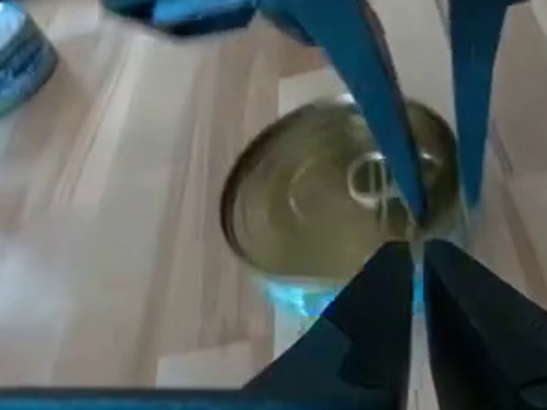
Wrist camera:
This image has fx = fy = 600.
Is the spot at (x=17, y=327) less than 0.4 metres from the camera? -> Yes.
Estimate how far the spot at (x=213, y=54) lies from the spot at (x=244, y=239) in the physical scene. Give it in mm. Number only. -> 182
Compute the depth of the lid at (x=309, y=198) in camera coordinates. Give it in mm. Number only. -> 202
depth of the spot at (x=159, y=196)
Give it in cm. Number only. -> 28.6
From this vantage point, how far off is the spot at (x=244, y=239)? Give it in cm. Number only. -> 19.8
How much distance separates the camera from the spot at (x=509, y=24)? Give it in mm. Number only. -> 273
